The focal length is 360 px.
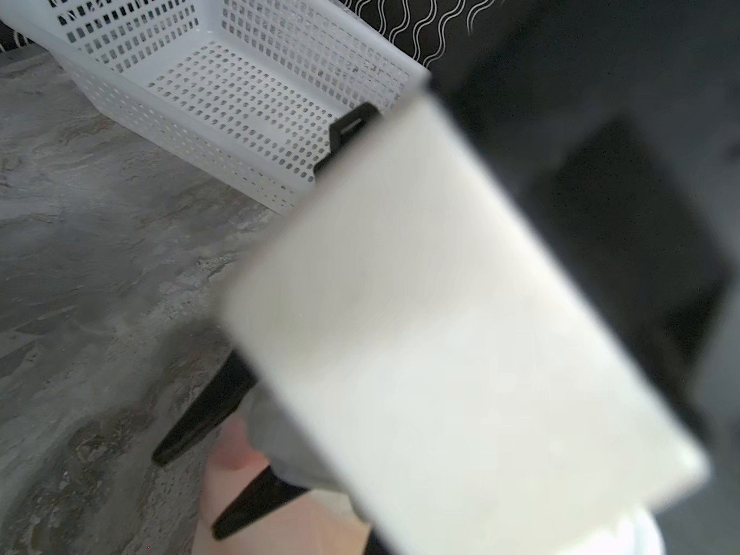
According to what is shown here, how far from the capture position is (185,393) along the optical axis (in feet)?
1.07

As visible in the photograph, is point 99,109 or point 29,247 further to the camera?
point 99,109

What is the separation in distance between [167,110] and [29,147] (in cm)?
16.4

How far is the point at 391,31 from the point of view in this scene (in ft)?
2.31

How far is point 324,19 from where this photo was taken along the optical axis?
458 millimetres

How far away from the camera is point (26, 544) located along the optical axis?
0.27 meters

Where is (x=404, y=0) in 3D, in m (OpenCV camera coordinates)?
(0.066, -0.470, 0.653)

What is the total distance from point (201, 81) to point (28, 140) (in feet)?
0.58

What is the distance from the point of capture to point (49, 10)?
346mm

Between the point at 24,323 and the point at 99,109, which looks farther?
the point at 99,109

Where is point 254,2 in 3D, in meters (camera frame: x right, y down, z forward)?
(-0.141, -0.322, 0.477)

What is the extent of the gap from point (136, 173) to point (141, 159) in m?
0.02

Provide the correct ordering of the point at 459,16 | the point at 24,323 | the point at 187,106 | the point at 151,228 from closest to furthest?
the point at 24,323
the point at 151,228
the point at 187,106
the point at 459,16

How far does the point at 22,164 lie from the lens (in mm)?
372

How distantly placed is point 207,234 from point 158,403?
0.506 ft

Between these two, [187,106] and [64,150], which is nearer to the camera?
[64,150]

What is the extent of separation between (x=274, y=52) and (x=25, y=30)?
25.8 centimetres

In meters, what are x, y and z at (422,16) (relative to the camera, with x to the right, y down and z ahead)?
(0.098, -0.445, 0.652)

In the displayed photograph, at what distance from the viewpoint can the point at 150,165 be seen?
40.7 cm

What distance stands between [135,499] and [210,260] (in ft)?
0.62

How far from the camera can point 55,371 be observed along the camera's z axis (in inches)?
12.24

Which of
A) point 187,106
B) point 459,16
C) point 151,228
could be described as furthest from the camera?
point 459,16

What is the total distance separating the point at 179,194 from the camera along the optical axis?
40.2cm
